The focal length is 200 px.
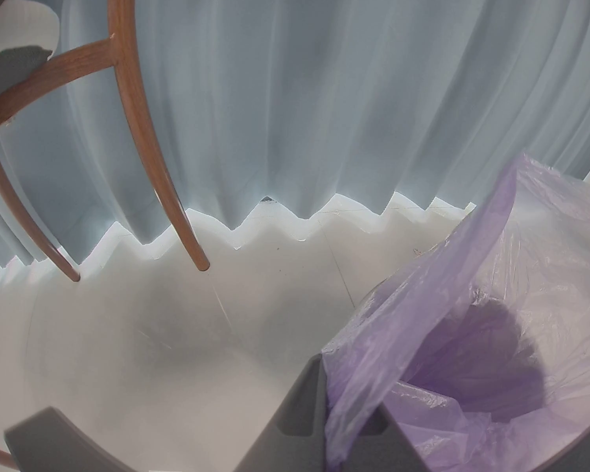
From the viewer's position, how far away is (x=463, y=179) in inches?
22.04

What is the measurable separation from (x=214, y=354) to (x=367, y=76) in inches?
23.47

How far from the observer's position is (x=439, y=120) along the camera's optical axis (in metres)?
0.43

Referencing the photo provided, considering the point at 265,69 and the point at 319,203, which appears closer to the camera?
the point at 265,69

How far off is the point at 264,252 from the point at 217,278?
121 mm

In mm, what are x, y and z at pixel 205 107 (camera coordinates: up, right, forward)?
(200, -144, 283)

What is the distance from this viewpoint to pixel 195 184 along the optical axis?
444 millimetres

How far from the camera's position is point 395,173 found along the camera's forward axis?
441mm

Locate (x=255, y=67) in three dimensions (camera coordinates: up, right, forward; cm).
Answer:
(28.2, -7.6, 29.1)

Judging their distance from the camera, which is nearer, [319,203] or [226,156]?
[226,156]

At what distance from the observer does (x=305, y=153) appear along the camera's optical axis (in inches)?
14.99

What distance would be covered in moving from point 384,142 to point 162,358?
2.058ft

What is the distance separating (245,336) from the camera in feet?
1.11

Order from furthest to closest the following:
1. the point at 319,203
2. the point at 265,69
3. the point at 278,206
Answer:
the point at 278,206, the point at 319,203, the point at 265,69

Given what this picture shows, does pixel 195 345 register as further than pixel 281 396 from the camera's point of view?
Yes

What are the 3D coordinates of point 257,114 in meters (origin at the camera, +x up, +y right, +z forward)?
(0.234, -0.077, 0.367)

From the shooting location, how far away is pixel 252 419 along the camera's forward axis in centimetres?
24.4

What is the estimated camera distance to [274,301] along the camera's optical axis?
39.3 centimetres

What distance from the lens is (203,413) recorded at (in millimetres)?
243

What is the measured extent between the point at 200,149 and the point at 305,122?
198 mm

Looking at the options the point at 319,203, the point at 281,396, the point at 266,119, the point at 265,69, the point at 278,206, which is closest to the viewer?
the point at 281,396

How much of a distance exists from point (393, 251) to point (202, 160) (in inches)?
19.39

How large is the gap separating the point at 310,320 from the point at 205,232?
1.105 ft
